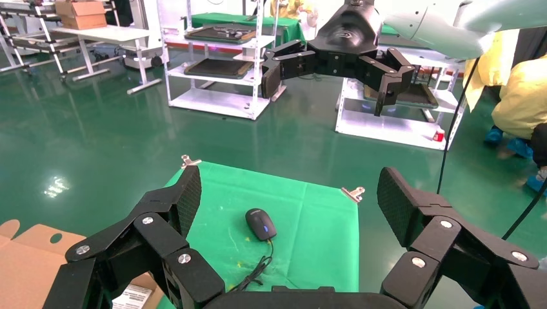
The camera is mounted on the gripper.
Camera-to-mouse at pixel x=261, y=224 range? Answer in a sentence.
As far as I can tell, the mouse at pixel x=261, y=224 is 65.7 centimeters from the camera.
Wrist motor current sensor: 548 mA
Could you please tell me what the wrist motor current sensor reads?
The wrist motor current sensor reads 548 mA.
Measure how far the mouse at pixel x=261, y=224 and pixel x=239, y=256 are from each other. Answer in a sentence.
Measured point to point, the mouse at pixel x=261, y=224 and pixel x=239, y=256 are 8.7 centimeters apart.
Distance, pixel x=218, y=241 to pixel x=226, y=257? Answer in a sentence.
The distance from pixel x=218, y=241 to pixel x=226, y=257 is 4.8 centimeters.
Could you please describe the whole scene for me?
A black computer mouse with a cable lies on a green cloth held by metal clips, with black gripper fingers on either side and an open cardboard box at the left. Another robot gripper hangs from above. Behind it are white shelving carts, a white table and people in yellow clothing on a shiny green floor.
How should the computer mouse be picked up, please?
Gently by its sides, minding the cable.
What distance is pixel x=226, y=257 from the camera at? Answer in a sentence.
The range from the camera to pixel x=226, y=257 is 62.0 centimeters.
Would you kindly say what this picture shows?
It shows a robot workspace with black grippers around a green-covered surface that has a wired computer mouse on it.
